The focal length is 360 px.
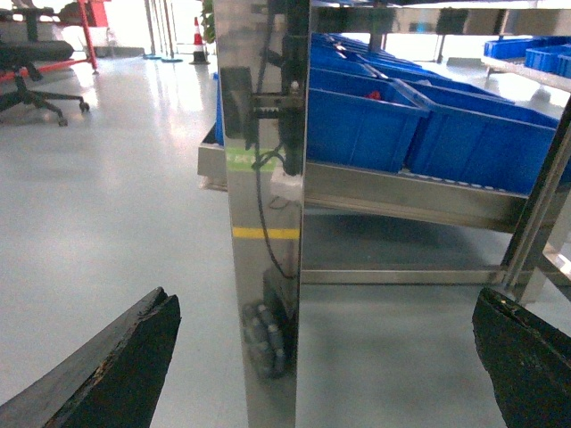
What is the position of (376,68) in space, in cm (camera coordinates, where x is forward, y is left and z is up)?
(146.3, -34.4, 63.2)

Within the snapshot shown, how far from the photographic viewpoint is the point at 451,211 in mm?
878

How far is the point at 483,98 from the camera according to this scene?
1118 mm

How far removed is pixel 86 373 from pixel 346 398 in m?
0.715

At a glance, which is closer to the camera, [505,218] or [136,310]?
[136,310]

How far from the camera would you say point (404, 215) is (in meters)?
0.883

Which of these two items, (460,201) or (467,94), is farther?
(467,94)

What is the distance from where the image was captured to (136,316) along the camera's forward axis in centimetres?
8.2

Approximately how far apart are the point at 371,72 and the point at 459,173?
0.587 meters

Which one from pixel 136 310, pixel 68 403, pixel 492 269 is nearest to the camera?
pixel 68 403

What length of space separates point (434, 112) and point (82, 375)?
0.868 m

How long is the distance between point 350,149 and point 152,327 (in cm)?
81.0

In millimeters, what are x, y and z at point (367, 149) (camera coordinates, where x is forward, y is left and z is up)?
(852, -178, 174)

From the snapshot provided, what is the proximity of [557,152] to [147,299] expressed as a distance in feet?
2.952

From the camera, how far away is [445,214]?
0.882 meters

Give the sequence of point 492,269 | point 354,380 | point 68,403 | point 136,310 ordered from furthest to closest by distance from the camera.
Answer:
1. point 492,269
2. point 354,380
3. point 136,310
4. point 68,403

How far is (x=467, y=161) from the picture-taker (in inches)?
34.49

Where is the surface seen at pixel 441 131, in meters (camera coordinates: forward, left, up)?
(0.830, -0.346, 0.212)

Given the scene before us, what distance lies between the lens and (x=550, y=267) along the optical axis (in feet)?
2.481

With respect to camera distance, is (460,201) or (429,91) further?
(429,91)

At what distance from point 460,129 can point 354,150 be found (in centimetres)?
24.8

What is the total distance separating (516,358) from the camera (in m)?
0.083

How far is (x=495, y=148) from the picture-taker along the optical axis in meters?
0.858
